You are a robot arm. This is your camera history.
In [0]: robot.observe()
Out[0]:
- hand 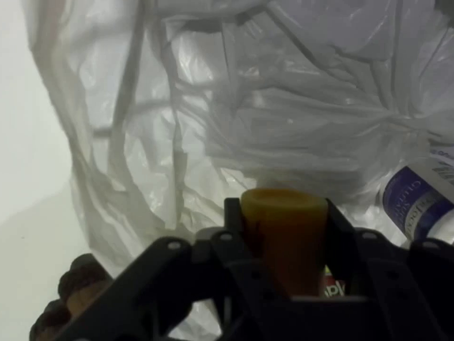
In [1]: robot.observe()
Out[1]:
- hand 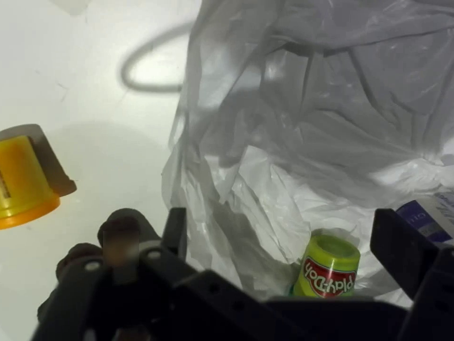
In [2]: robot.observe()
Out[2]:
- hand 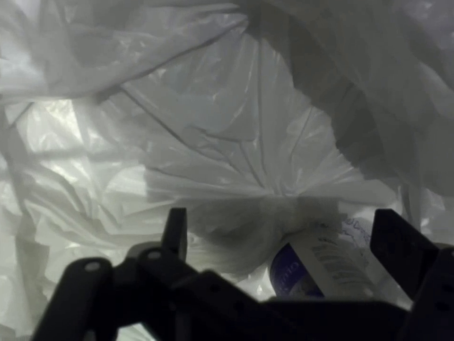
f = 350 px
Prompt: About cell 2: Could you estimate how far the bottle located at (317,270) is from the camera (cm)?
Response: Close to 17.5cm.

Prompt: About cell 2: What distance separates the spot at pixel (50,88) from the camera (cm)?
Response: 15.3cm or so.

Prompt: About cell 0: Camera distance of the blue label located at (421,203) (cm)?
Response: 18.6cm, roughly.

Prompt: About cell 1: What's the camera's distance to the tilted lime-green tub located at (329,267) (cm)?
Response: Roughly 25.9cm.

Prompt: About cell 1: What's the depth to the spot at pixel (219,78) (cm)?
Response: Approximately 20.0cm.

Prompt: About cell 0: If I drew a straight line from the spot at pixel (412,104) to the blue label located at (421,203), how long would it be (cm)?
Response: I'd say 5.7cm.

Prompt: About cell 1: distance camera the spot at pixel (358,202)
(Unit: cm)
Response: The camera is 27.0cm from the spot at pixel (358,202).

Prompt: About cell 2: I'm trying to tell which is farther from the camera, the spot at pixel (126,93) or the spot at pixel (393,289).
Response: Probably the spot at pixel (393,289).

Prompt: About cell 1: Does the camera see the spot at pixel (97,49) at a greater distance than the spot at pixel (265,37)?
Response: Yes.

